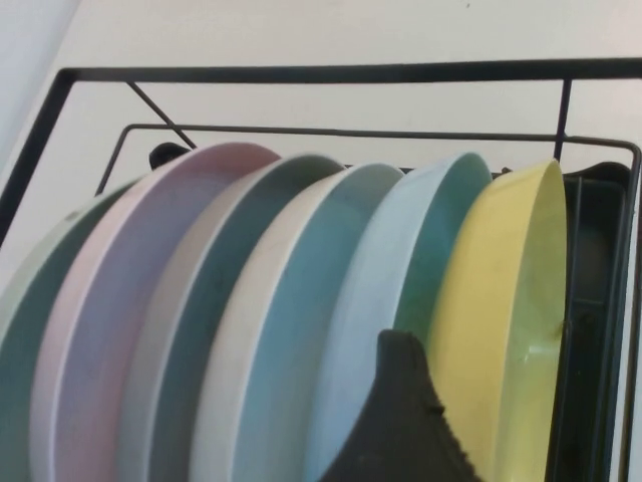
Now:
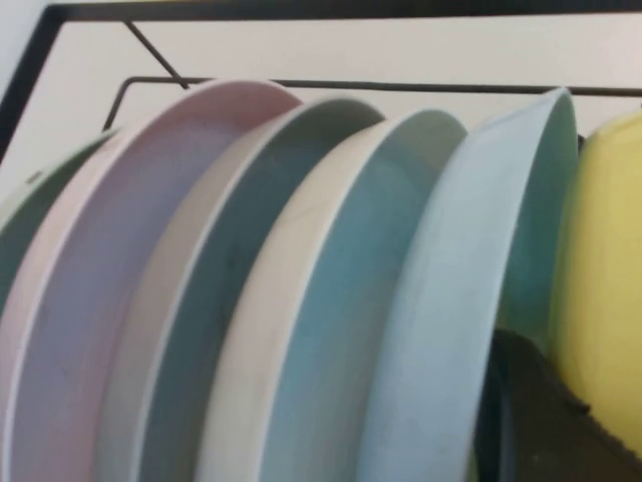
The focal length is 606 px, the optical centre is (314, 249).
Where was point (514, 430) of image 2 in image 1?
on the gripper
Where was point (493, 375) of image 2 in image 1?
on the gripper
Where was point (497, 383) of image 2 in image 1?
on the gripper
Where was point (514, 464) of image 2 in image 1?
on the gripper
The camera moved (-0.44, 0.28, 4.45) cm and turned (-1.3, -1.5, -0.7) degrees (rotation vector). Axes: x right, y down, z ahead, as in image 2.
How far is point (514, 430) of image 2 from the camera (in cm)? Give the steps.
In image 1: it moves with the camera, so can't triangulate
Depth ≈ 7.7 cm
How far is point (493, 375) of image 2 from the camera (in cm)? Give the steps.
In image 1: it moves with the camera, so can't triangulate
Depth ≈ 9.3 cm
